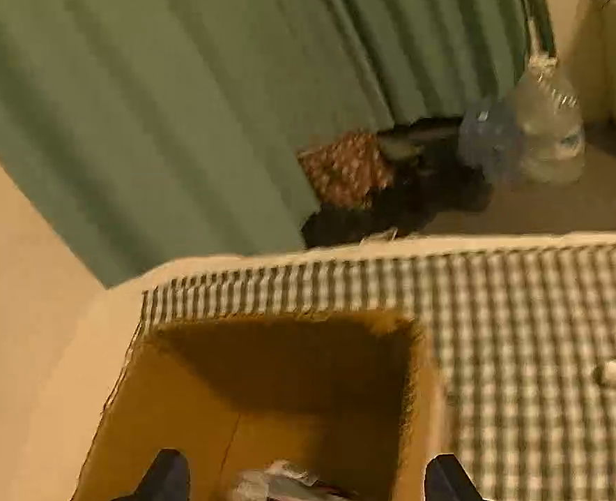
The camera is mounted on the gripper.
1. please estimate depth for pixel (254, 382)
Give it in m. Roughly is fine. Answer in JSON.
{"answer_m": 0.34}
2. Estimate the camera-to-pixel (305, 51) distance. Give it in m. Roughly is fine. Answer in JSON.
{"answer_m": 1.56}
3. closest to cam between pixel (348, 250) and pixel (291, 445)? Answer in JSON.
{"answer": "pixel (291, 445)"}
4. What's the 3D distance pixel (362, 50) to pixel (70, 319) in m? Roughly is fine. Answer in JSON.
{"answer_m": 1.68}
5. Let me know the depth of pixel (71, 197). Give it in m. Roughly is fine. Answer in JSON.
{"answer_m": 0.76}
